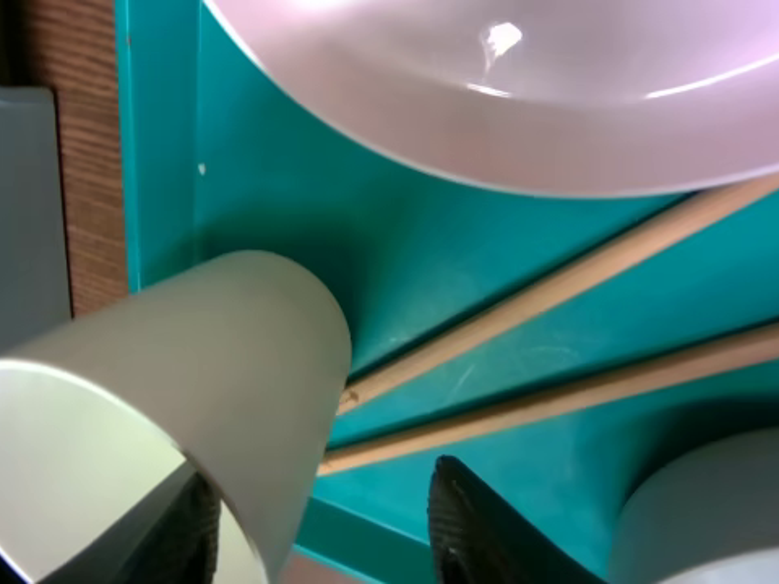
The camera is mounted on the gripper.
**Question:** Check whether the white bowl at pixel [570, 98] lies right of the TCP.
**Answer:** Yes.

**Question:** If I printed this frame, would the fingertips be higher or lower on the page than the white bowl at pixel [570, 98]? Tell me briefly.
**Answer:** The fingertips are lower in the frame.

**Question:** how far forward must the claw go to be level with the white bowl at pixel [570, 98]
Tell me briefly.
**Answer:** The axial distance from the jaws to the white bowl at pixel [570, 98] is 50 millimetres.

